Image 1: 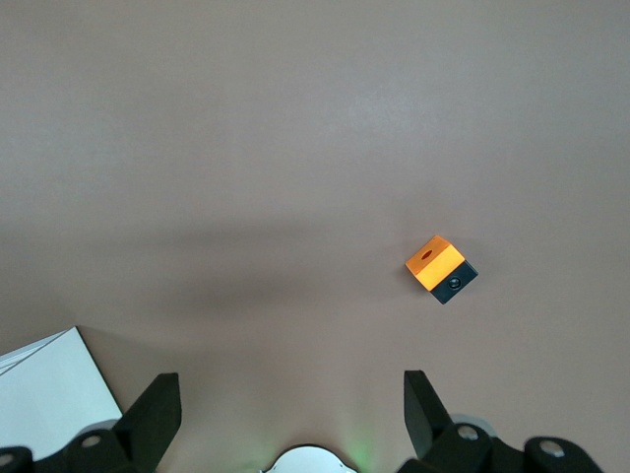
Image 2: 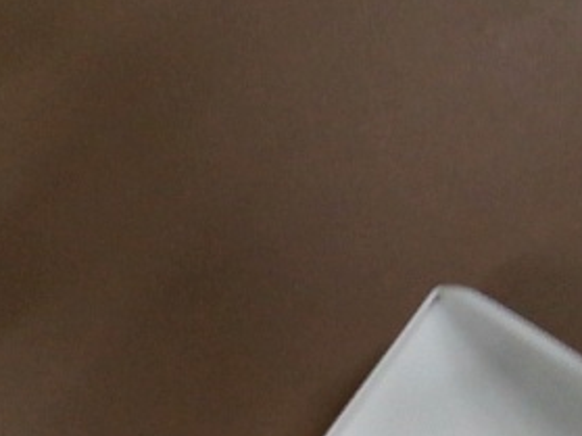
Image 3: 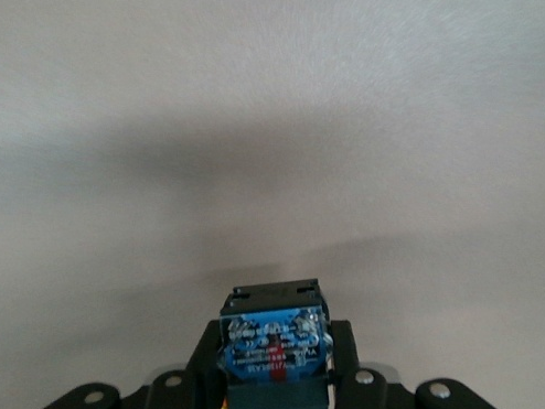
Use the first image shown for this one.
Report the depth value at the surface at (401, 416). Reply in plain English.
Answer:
Roughly 0.701 m.
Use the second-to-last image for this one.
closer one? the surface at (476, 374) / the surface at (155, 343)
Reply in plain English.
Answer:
The surface at (476, 374) is closer.
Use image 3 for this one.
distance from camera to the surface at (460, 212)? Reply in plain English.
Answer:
The depth is 0.181 m.
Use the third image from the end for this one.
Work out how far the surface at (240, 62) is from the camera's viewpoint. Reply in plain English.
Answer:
Roughly 0.579 m from the viewpoint.
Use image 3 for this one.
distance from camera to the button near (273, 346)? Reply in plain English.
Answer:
Close to 0.133 m.
